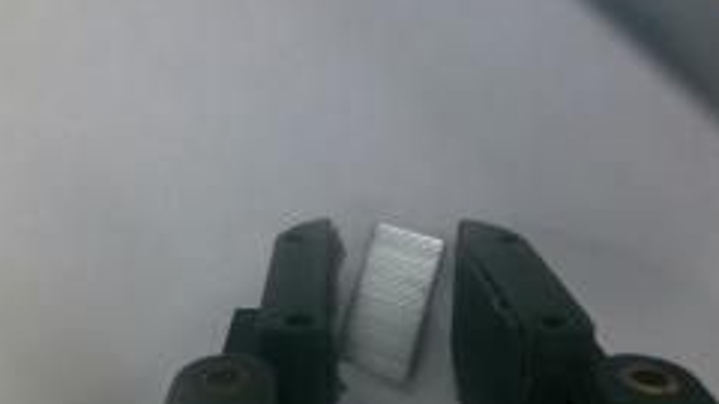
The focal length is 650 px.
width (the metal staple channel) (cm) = 1
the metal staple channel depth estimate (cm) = 11
